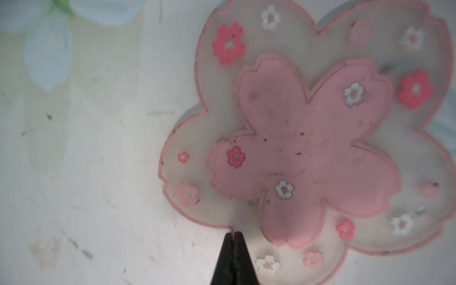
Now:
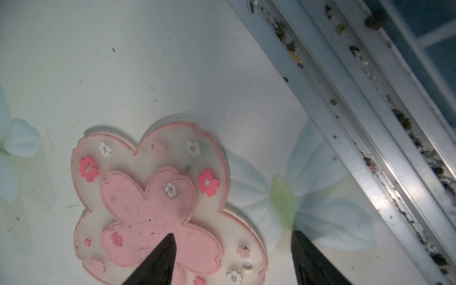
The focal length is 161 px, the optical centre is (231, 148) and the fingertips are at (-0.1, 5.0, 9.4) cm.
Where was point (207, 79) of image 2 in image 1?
out of view
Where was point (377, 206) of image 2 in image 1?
out of view
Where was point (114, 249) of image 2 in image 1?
[225, 170]
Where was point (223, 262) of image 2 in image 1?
[391, 202]
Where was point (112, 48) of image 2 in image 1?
out of view
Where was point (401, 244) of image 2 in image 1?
out of view
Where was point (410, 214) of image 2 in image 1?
out of view
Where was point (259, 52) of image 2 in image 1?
out of view
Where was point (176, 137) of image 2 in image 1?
[392, 19]
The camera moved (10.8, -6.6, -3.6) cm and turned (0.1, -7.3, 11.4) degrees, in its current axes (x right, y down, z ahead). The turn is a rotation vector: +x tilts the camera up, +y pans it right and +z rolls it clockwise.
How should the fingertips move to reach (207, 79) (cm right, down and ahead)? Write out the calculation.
In image 1: out of view, so can't triangulate
Estimated depth ~ 9.3 cm
Right of the camera ~ -1.4 cm
Down from the camera ~ -3.7 cm
From the fingertips = (right, down, depth) - fingertips = (-1.4, -3.7, 9.3) - (-0.1, 5.0, 9.4) = (-1.3, -8.7, -0.1) cm
Between the fingers? no
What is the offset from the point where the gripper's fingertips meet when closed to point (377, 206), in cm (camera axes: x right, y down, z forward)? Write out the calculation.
In image 1: out of view, so can't triangulate
Estimated depth ~ 8.5 cm
Right of the camera ~ 7.7 cm
Down from the camera ~ 2.9 cm
From the fingertips = (right, down, depth) - fingertips = (7.7, 2.9, 8.5) - (-0.1, 5.0, 9.4) = (7.8, -2.1, -0.9) cm
Between the fingers? no
